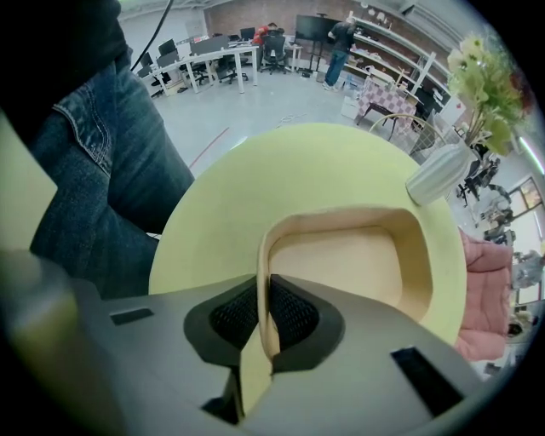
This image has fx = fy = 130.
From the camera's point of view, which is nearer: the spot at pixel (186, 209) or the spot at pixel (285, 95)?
the spot at pixel (186, 209)

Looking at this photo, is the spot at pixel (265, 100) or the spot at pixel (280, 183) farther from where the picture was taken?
the spot at pixel (265, 100)

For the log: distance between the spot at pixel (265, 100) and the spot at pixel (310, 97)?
about 82 centimeters

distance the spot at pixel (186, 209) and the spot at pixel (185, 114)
about 238 centimeters

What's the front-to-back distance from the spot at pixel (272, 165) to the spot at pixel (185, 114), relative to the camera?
about 135 centimeters

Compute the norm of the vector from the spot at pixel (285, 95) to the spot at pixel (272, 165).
about 243 centimeters

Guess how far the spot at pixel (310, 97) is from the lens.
about 171 centimeters

